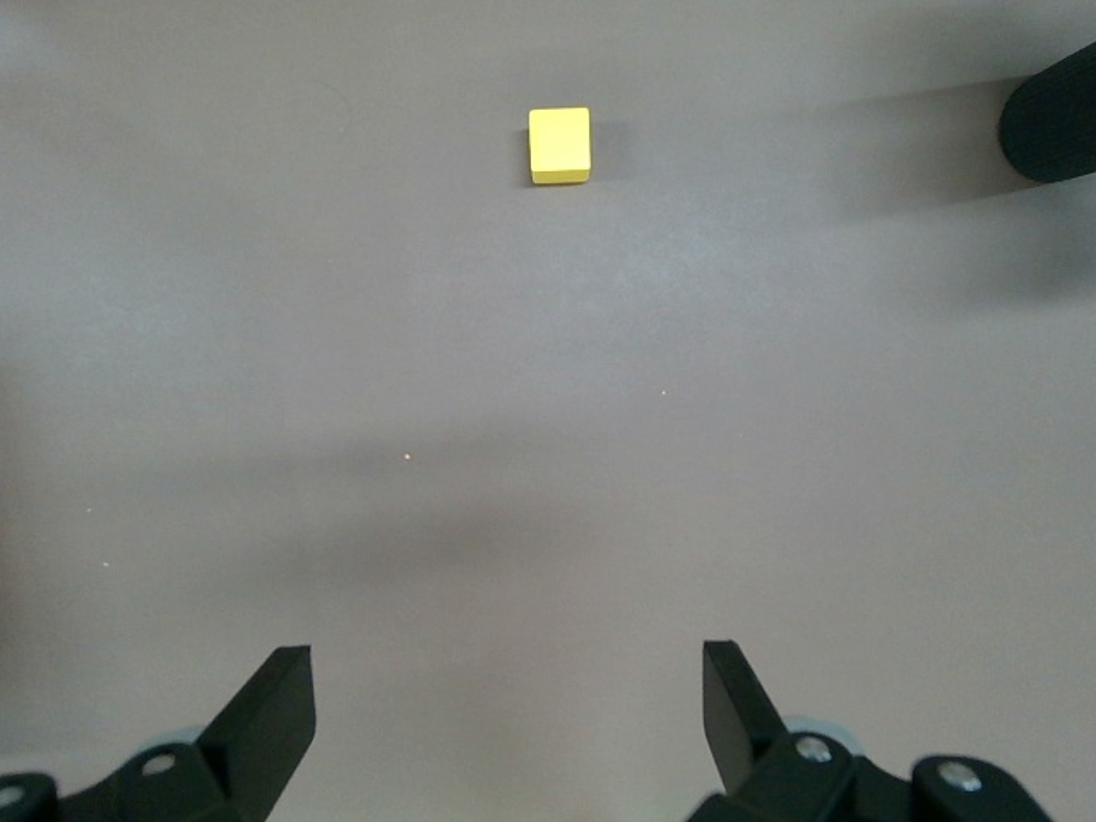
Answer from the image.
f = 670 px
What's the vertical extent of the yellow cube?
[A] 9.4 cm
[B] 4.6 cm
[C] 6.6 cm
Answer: B
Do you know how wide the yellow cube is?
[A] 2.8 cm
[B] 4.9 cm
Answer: B
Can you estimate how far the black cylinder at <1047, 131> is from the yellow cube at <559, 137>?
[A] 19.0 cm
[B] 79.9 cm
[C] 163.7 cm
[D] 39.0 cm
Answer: D
